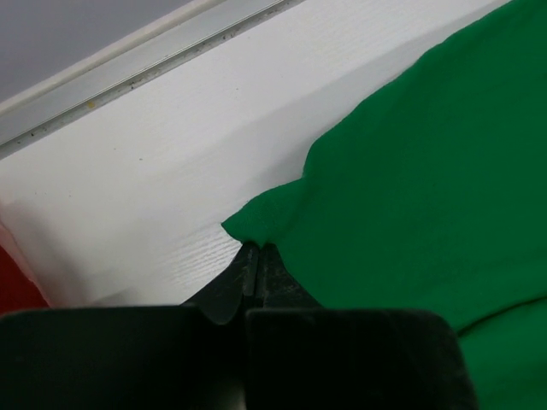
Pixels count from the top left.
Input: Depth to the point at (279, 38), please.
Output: I'd estimate 24.8 cm.
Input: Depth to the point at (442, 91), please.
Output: I'd estimate 22.4 cm.
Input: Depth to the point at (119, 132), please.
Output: I'd estimate 25.5 cm.
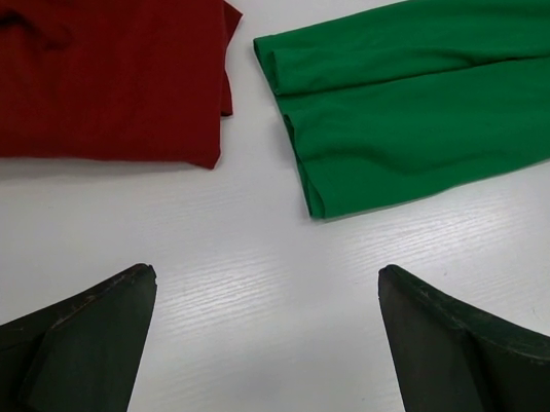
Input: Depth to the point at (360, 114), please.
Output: I'd estimate 36.4 cm.
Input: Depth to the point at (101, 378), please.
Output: I'd estimate 10.4 cm.
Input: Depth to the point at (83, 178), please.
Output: I'd estimate 34.6 cm.
